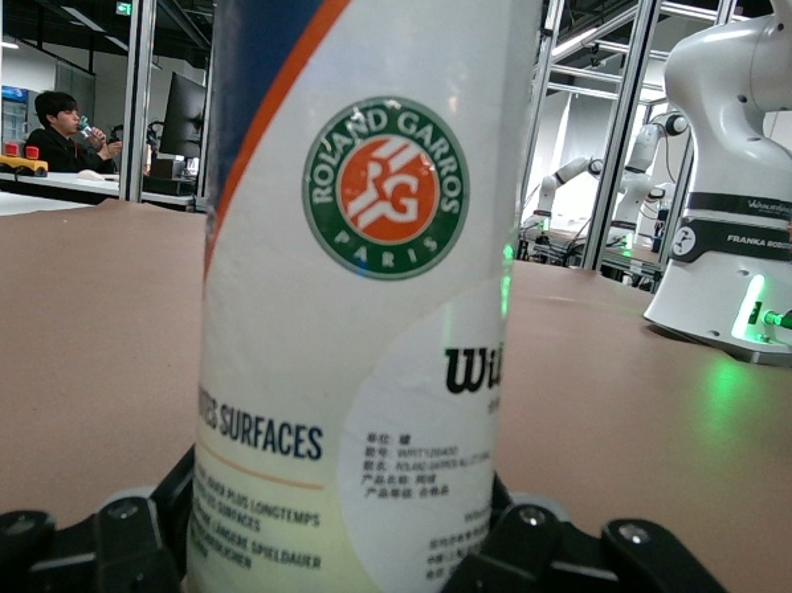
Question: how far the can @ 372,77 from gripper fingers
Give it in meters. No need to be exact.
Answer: 0.12

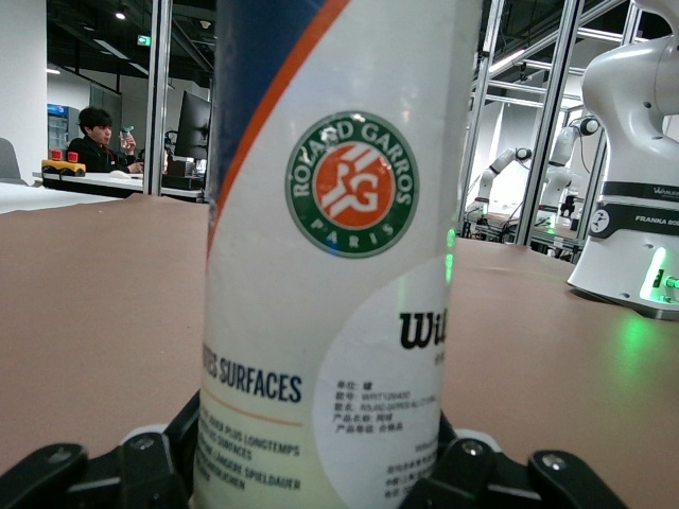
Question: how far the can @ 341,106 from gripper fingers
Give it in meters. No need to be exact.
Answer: 0.12

